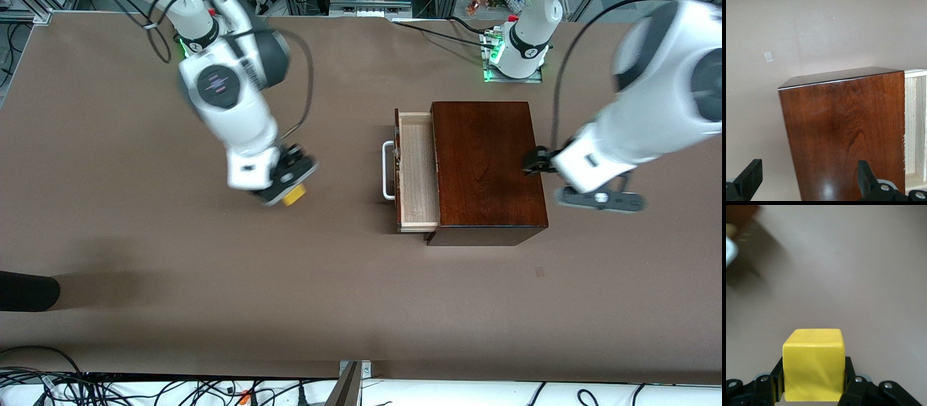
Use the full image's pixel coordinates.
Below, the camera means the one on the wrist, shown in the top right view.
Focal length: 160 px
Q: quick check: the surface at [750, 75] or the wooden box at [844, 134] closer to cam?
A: wooden box at [844, 134]
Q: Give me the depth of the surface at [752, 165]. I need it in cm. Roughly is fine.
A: 13
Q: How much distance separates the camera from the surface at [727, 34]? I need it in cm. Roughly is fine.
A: 47
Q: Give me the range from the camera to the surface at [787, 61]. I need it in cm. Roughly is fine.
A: 50
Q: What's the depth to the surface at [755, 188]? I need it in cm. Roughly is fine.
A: 13
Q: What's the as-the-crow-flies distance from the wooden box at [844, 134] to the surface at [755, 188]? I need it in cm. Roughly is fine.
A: 24
